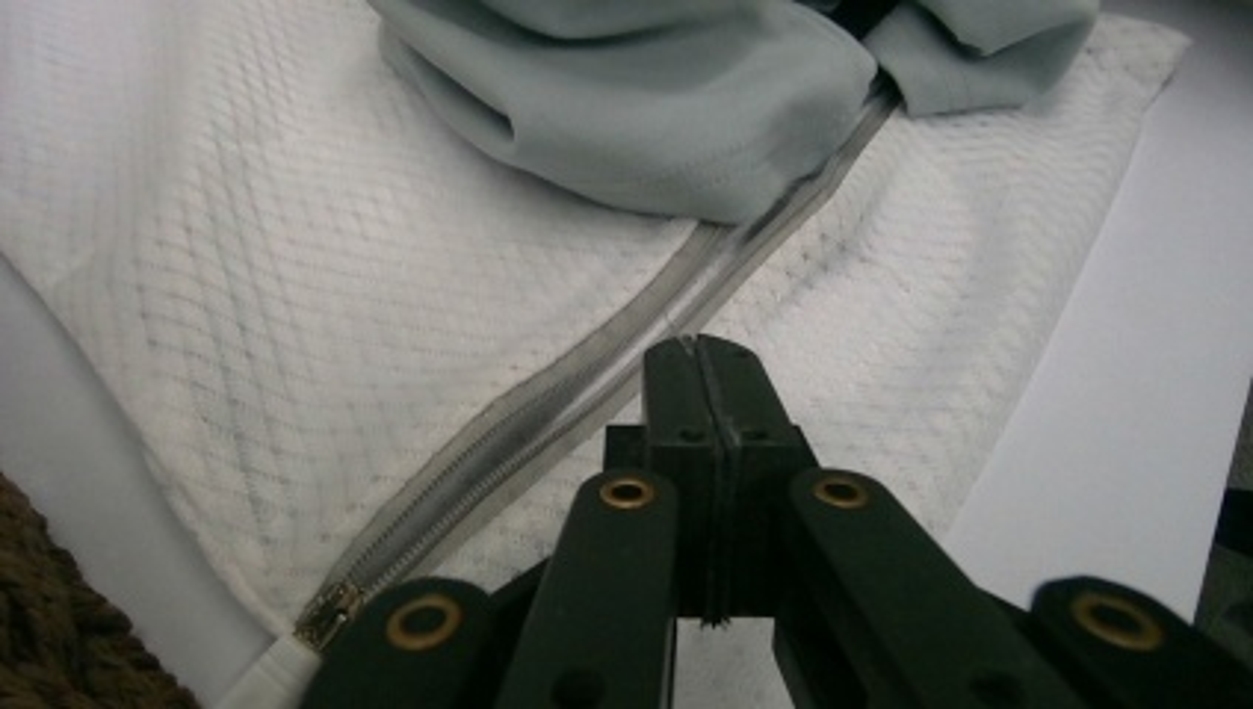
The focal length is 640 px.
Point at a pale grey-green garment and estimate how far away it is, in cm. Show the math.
Location: (675, 116)
Edges: (438, 110), (858, 110)
Size in pixels = 858 - 438 = 420 px
Physical size ≈ 11.5 cm
Depth = focal length * physical size / size in pixels = 640 * 11.5 / 420 = 17.5 cm
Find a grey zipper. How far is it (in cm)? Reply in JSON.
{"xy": [536, 420], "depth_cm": 13.7}
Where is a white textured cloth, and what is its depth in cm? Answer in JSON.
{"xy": [311, 279], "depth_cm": 15.5}
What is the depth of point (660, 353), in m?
0.104
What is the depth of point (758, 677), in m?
0.093
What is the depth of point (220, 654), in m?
0.111
